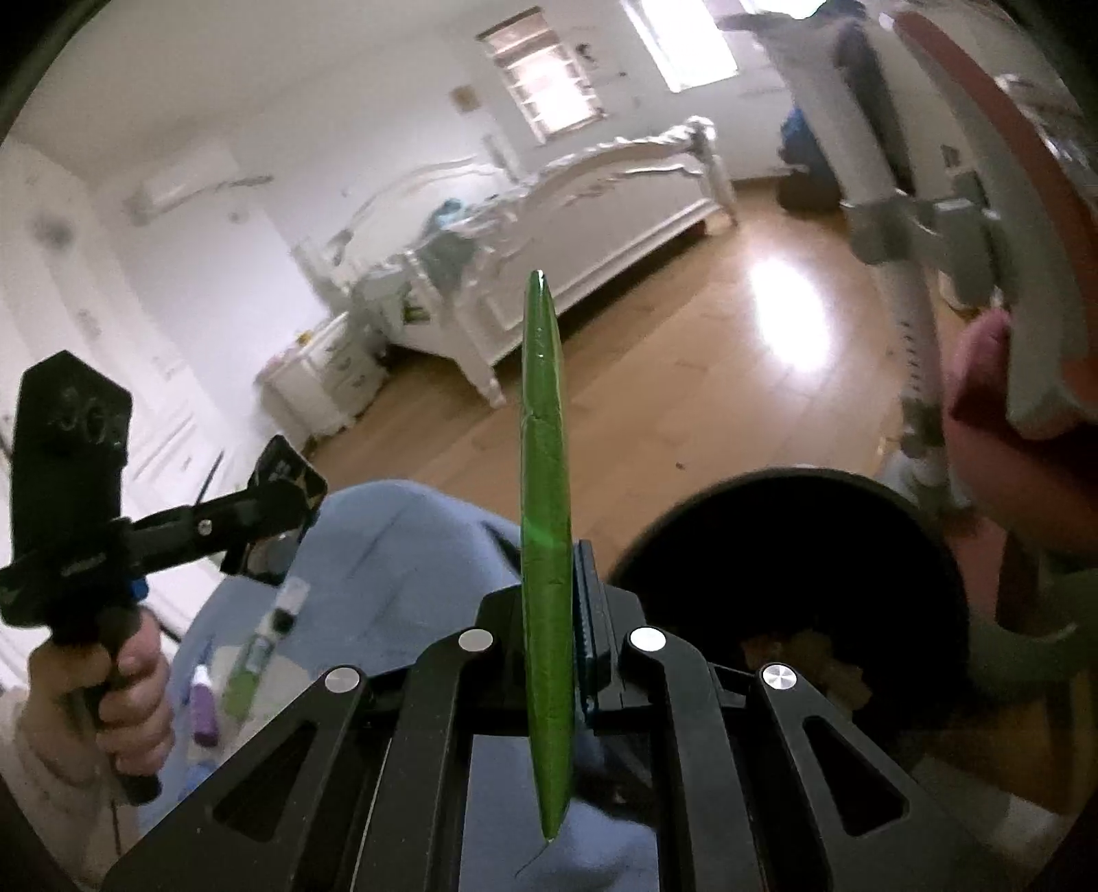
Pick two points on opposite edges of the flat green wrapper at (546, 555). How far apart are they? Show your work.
True size ~ 1.2 cm
Opposite edges: (521, 555), (573, 555)
Size in pixels = 573 - 521 = 52 px
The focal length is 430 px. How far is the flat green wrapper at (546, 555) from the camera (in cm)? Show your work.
Distance = focal length * true size / size in pixels = 430 * 1.2 / 52 = 9.9 cm
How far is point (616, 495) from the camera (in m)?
1.06
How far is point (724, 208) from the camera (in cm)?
207.3
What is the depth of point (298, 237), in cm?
253.6
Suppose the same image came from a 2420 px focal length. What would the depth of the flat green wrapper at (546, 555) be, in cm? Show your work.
Distance = focal length * true size / size in pixels = 2420 * 1.2 / 52 = 55.8 cm
